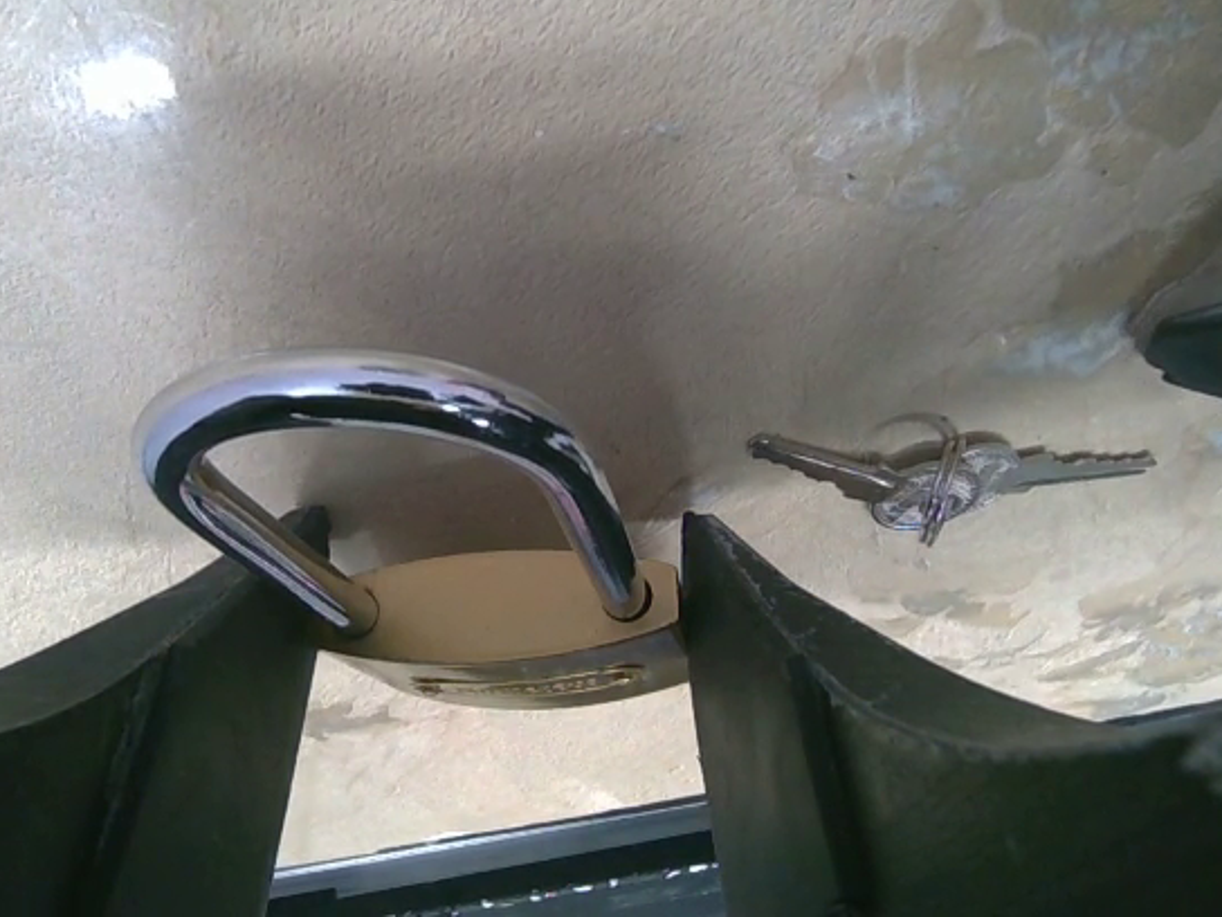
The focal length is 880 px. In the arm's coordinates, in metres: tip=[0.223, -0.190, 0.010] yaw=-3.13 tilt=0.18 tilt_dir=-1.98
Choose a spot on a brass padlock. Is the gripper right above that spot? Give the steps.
Brass padlock: at (513, 643)
Going straight down, the gripper lands at: (500, 529)
Error right in the picture ≈ 0.001 m
Error up in the picture ≈ 0.005 m, after correcting for the viewing angle (in raw pixels, the point is below the landing spot)
Picture right, in the arm's axes = (cos(yaw), sin(yaw)) = (cos(-3.13), sin(-3.13)) = (-1.000, -0.012)
Picture up, in the arm's axes = (-sin(yaw), cos(yaw)) = (0.012, -1.000)
Move = error right · picture right + error up · picture up = 0.001 · (-1.000, -0.012) + 0.005 · (0.012, -1.000) = (-0.001, -0.005) m
Goal = tip + move = (0.223, -0.190) + (-0.001, -0.005) = (0.222, -0.195) m
Distance to move = √((-0.001)² + (-0.005)²) = 0.005 m
Lined up (within 0.02 m)? 0.005 < 0.02, so yes
